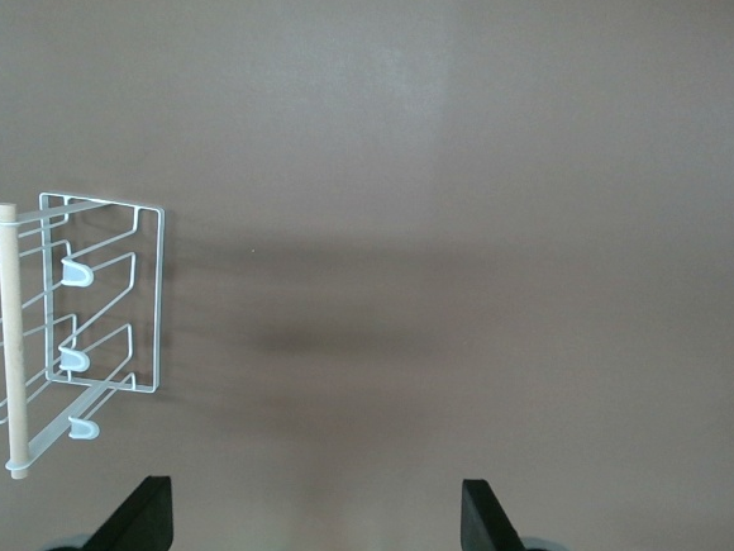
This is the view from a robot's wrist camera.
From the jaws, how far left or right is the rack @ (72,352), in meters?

left: 0.235

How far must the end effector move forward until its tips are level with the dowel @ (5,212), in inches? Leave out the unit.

8.9

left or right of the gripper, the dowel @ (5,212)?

left

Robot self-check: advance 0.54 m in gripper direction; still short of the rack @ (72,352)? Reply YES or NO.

NO

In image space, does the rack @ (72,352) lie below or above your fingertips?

above

